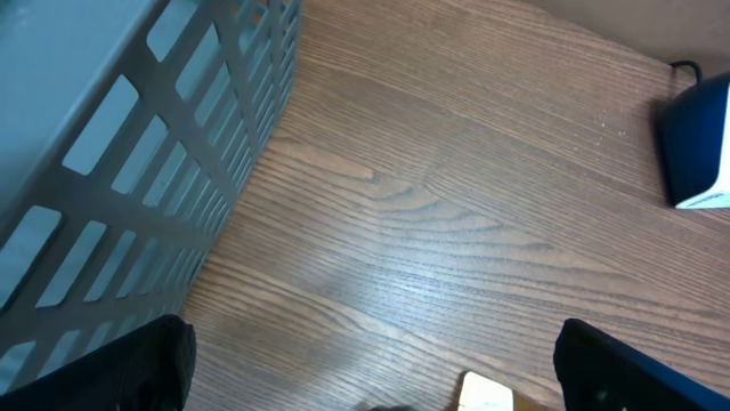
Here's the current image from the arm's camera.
(1) If you stretched a string from point x=455, y=356 straight to point x=656, y=279, how long would it be? Roughly is fine.
Solution: Straight line: 9 inches.
(2) Estimate the camera's range to point x=465, y=91. Roughly is fine.
Solution: Maybe 15 inches.
(3) How far is point x=619, y=134 located from point x=465, y=91? Roughly is fine.
Solution: They're about 7 inches apart.
(4) What's the depth to point x=656, y=279? Roughly is fine.
Solution: 14 inches or so.
(5) What depth does the camera see point x=126, y=254 at? Roughly is fine.
Solution: 5 inches from the camera.
(6) Which of point x=619, y=134 and point x=257, y=364 is the camera farther from?
Solution: I'd go with point x=619, y=134.
